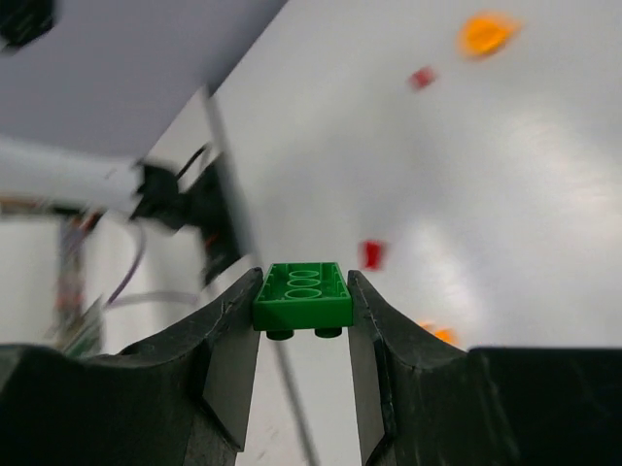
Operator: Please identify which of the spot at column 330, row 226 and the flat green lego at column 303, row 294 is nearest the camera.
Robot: Pretty sure it's the flat green lego at column 303, row 294.
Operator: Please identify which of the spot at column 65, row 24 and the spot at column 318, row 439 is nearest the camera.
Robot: Pretty sure it's the spot at column 318, row 439.
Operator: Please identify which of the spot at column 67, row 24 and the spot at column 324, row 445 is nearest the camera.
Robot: Pretty sure it's the spot at column 324, row 445.
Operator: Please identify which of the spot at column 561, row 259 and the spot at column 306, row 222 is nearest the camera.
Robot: Pretty sure it's the spot at column 561, row 259.
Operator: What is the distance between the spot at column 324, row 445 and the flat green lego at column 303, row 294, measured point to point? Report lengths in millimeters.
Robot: roughly 374 millimeters
